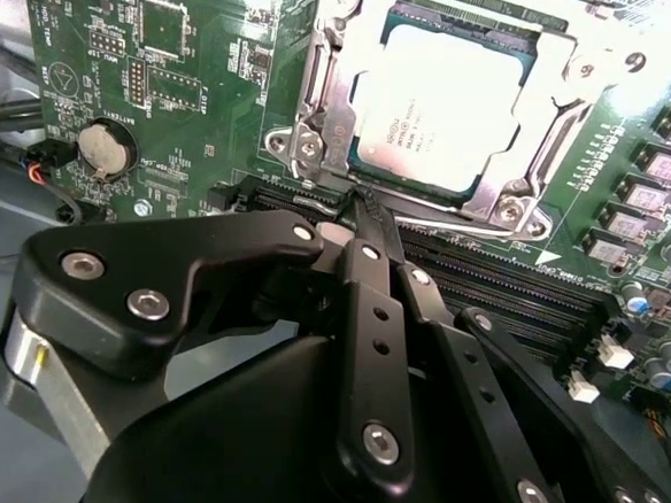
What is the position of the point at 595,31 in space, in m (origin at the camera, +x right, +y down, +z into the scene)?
(0.070, -0.059, 0.121)

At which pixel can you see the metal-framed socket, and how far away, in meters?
(313,139), 0.151 meters

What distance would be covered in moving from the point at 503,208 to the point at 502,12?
58 mm

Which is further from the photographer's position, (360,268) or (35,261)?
(360,268)

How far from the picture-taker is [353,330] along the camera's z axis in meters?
0.086

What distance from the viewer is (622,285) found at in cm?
16.1

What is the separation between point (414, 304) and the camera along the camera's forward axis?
114mm

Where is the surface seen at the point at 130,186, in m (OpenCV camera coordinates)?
(-0.085, -0.027, 0.187)

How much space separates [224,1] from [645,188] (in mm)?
140

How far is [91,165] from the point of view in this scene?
179 millimetres

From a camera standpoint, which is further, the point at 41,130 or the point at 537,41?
the point at 41,130

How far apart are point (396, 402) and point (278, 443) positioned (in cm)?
2.0

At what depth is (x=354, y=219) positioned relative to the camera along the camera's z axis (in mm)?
141

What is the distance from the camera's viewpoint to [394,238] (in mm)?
140

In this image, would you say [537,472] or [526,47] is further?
[526,47]

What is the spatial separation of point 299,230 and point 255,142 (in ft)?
0.204

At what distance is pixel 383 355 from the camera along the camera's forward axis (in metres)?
0.083

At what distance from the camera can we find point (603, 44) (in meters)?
0.122
